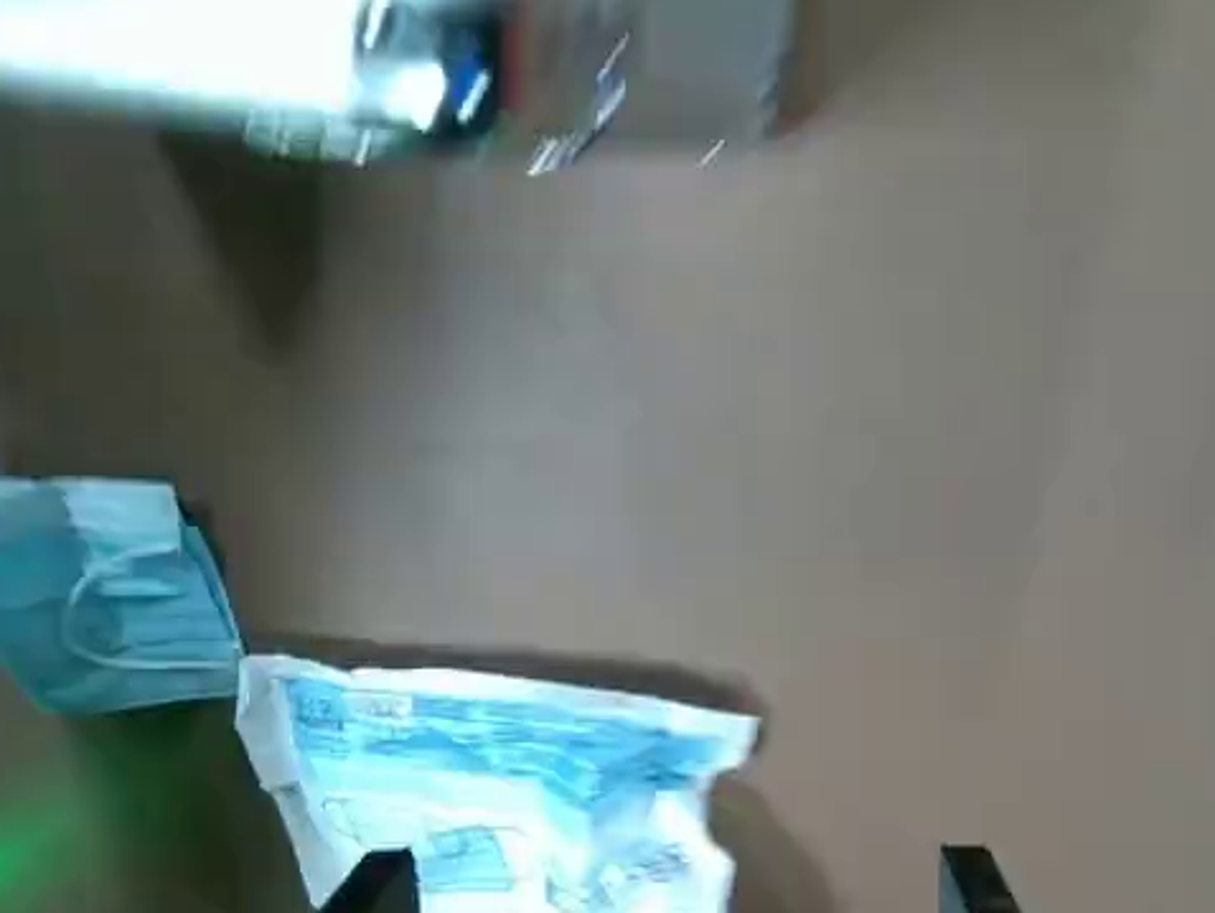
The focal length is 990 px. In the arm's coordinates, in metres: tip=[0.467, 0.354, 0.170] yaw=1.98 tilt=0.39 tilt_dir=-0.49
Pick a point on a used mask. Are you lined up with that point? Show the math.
Used mask: pixel (102, 604)
Where the gripper would land: (884, 511)
Offset right in the picture ≈ -0.318 m
Offset up in the picture ≈ -0.066 m
Picture right, in the arm's axes = (cos(yaw), sin(yaw)) = (cos(1.98), sin(1.98)) = (-0.398, 0.917)
Picture up, in the arm's axes = (-sin(yaw), cos(yaw)) = (-0.917, -0.398)
Move = offset right × picture right + offset up × picture up = -0.318 × (-0.398, 0.917) + (-0.066) × (-0.917, -0.398) = (0.187, -0.265) m
Target = tip + move = (0.467, 0.354) + (0.187, -0.265) = (0.654, 0.089) m
Distance to move = √(0.187² + (-0.265)²) = 0.324 m
Lined up (within 0.02 m)? 0.324 ≥ 0.02, so no
